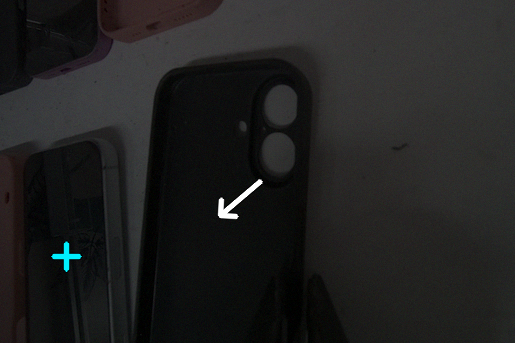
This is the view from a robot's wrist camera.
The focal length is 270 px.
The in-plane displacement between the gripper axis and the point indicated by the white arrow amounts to three centimetres left and one centimetre up.
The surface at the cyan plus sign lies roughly twelve centimetres from the fingertips.
